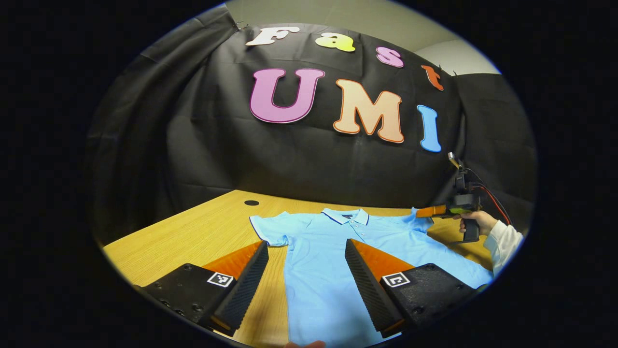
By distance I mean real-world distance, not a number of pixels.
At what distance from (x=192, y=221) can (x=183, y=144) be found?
513 millimetres

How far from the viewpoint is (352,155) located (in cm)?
59.6

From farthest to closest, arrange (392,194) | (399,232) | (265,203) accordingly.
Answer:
(392,194), (265,203), (399,232)

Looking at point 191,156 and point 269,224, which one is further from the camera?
point 191,156

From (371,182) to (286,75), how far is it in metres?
0.66

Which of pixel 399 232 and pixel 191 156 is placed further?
pixel 191 156

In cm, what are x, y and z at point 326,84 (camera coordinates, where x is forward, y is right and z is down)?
(55.2, 7.8, -45.4)

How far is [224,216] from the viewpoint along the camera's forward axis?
367 mm

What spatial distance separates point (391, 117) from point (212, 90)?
2.828 ft

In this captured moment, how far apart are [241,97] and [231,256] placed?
0.70 m

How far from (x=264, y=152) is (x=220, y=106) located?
347 mm

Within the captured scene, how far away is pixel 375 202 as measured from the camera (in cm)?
63.1

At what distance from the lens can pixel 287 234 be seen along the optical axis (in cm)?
32.6

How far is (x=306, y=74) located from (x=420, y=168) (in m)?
0.72

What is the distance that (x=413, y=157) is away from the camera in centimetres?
58.8

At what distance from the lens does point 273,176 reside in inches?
24.22

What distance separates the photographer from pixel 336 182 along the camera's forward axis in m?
0.62

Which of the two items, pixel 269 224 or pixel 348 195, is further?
pixel 348 195

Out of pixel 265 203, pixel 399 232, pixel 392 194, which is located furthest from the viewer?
pixel 392 194

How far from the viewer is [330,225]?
40.3cm

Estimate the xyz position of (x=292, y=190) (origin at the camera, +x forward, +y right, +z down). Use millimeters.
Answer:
(629, -64, 59)

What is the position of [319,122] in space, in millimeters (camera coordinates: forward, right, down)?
(575, 45, -248)

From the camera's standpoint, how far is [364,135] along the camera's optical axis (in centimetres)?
58.2
